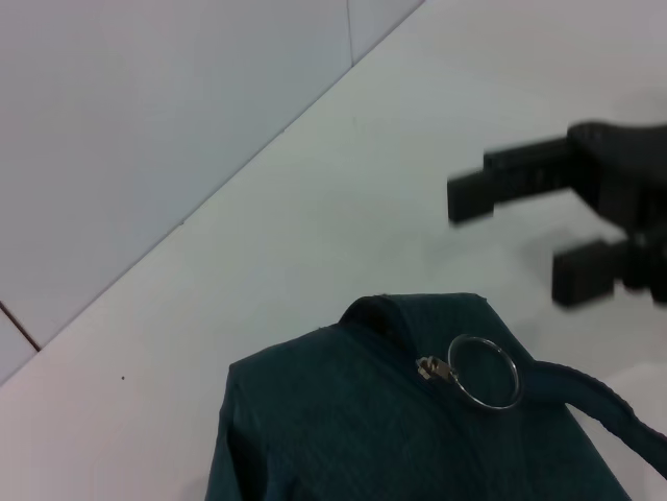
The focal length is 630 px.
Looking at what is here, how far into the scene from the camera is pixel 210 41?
0.439m

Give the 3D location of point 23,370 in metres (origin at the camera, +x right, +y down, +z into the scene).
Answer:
(-0.193, 0.074, 0.409)

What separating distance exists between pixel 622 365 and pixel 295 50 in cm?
33.7

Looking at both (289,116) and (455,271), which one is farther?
(289,116)

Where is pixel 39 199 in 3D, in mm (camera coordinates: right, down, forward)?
(-173, -32, 385)

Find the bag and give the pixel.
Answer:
[386, 439]

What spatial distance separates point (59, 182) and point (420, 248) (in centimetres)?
23.6

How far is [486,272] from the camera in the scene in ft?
1.378

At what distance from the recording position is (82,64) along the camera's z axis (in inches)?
14.43

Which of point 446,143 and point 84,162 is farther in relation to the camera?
point 446,143

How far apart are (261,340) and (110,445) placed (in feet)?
0.344

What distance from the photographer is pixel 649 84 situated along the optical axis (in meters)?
0.527

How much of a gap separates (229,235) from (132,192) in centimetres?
7.3

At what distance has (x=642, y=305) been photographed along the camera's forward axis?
1.289ft

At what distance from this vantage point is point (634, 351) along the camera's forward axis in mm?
373

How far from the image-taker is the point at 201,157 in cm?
48.6

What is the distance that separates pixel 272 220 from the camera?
47.0 cm
